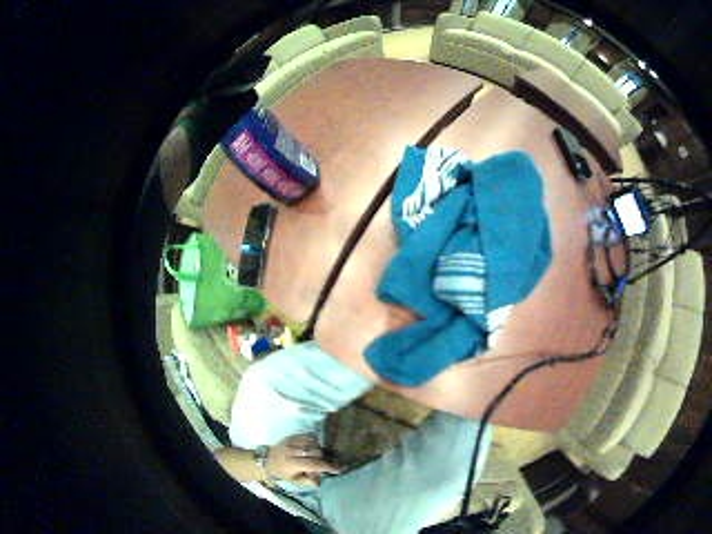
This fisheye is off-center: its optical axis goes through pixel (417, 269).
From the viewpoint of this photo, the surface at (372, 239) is 279 millimeters away.
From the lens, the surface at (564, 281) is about 254 millimeters away.
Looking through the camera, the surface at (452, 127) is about 294 millimeters away.
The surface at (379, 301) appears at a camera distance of 268 millimeters.
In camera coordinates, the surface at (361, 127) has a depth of 282 millimeters.
